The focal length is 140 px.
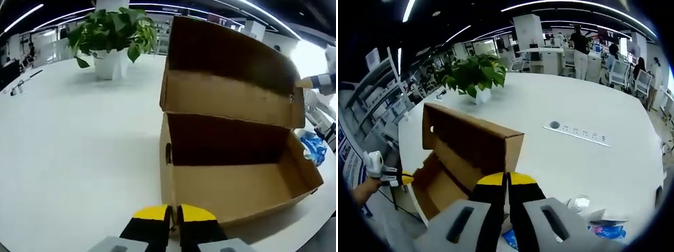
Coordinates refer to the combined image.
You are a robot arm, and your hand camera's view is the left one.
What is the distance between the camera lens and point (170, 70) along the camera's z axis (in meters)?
0.23

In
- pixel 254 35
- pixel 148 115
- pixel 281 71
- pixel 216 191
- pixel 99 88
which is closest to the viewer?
pixel 216 191

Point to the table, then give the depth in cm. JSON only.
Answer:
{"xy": [59, 145], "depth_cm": 24.3}

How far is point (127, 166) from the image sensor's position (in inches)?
9.20

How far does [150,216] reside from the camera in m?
0.08

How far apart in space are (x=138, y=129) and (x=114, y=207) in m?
0.18

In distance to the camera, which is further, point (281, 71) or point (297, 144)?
point (281, 71)

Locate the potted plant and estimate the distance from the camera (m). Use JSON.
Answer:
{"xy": [113, 33], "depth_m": 0.366}

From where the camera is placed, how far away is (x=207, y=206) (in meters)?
0.18

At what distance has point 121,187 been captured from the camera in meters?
0.20

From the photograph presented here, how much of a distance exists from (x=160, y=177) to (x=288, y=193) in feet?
0.88

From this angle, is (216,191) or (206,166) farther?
(206,166)

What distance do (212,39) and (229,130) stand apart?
15.8 centimetres

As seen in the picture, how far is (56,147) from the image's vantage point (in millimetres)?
236

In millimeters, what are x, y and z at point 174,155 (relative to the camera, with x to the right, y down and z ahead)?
(10, 49, 234)

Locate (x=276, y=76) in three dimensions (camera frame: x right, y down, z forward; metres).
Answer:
(0.232, -0.115, 0.234)

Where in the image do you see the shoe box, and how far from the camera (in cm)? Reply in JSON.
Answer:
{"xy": [236, 189], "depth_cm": 20.3}

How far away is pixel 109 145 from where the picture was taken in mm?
266

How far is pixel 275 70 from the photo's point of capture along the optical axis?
0.23 meters

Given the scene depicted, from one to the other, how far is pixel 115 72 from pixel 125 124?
0.991ft
